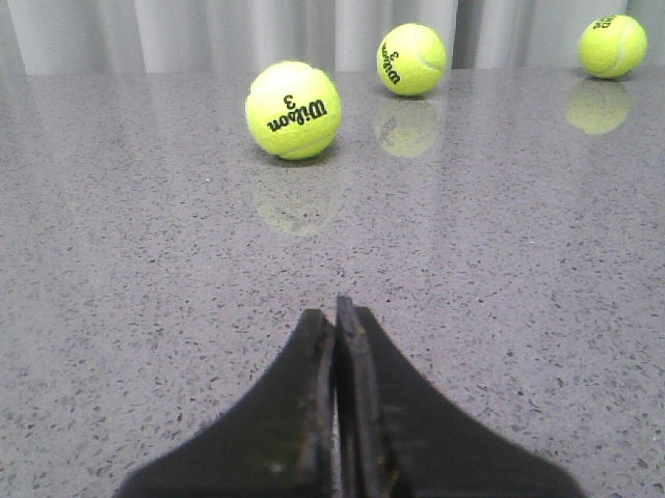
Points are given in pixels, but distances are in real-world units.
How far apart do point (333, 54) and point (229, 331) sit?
1.594 feet

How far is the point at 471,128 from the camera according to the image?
0.430 metres

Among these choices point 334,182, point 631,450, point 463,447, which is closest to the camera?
point 463,447

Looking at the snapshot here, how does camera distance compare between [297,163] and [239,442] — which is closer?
[239,442]

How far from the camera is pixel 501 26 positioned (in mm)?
621

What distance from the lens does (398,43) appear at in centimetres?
48.1

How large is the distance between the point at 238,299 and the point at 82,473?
3.59 inches

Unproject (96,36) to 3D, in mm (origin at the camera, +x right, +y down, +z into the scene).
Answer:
(-285, -228, 618)

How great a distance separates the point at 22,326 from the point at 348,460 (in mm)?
182

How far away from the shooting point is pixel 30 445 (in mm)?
166

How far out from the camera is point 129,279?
246 mm

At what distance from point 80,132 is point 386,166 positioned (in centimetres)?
26.6

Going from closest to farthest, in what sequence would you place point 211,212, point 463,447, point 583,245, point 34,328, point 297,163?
point 463,447 → point 34,328 → point 583,245 → point 211,212 → point 297,163

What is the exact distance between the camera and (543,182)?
1.100 ft

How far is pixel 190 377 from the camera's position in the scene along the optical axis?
0.191 m

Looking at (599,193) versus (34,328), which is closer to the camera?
(34,328)

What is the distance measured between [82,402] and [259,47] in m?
0.509

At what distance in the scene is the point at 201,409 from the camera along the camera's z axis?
17.8 centimetres

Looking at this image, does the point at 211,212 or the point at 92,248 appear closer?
the point at 92,248

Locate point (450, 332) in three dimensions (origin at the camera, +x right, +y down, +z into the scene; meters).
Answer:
(0.048, 0.044, 0.209)

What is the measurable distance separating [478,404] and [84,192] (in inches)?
10.84

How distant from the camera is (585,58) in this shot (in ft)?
1.845

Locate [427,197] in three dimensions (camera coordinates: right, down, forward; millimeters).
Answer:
(59, -18, 318)
